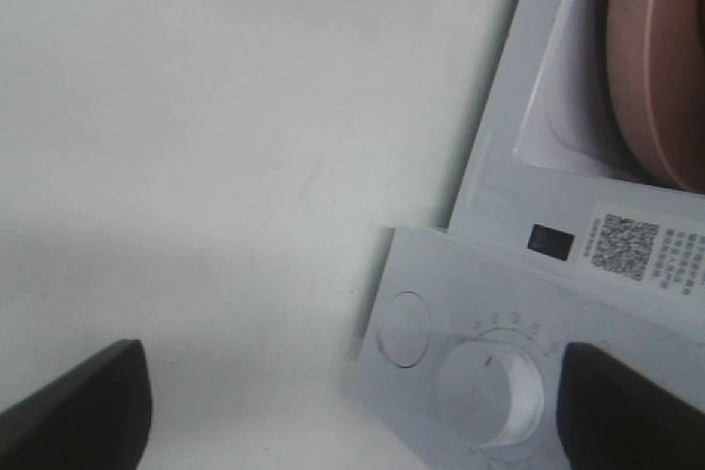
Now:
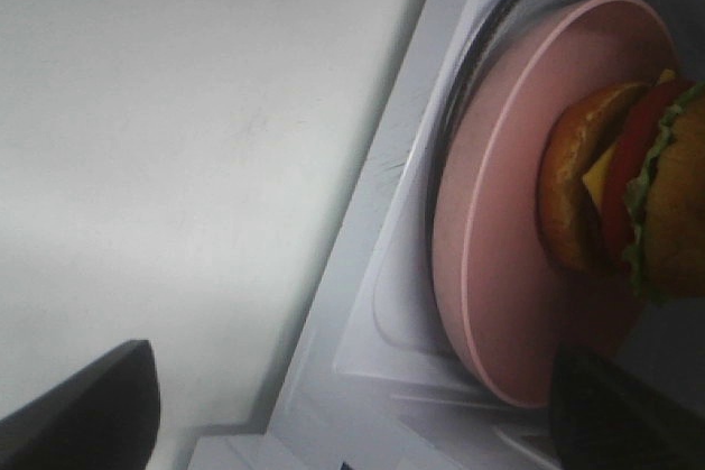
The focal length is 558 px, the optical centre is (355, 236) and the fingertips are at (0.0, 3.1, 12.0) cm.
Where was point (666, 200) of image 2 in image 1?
out of view
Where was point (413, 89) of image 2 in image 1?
out of view
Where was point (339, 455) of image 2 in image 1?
[529, 221]
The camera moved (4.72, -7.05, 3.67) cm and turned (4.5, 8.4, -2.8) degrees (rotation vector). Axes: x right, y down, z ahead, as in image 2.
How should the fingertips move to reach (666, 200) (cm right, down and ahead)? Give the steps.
Same point in image 1: out of view, so can't triangulate
Depth by eye ≈ 24.3 cm
Right of the camera ≈ 13.4 cm
Down from the camera ≈ -1.5 cm
From the fingertips = (right, down, depth) - fingertips = (13.4, -1.5, 24.3) - (0.0, 3.1, 12.0) = (13.4, -4.6, 12.3) cm
If I closed now, would that point be between the fingertips? no
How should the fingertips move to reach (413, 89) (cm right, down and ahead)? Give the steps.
Same point in image 1: out of view, so can't triangulate
Depth by eye ≈ 26.0 cm
Right of the camera = (x - centre x) · depth / focal length = (413 - 355) · 26.0 / 558 = 2.7 cm
Down from the camera = (y - centre y) · depth / focal length = (89 - 236) · 26.0 / 558 = -6.8 cm
From the fingertips = (right, down, depth) - fingertips = (2.7, -6.8, 26.0) - (0.0, 3.1, 12.0) = (2.7, -9.9, 14.0) cm
If I closed now, would that point be between the fingertips? no
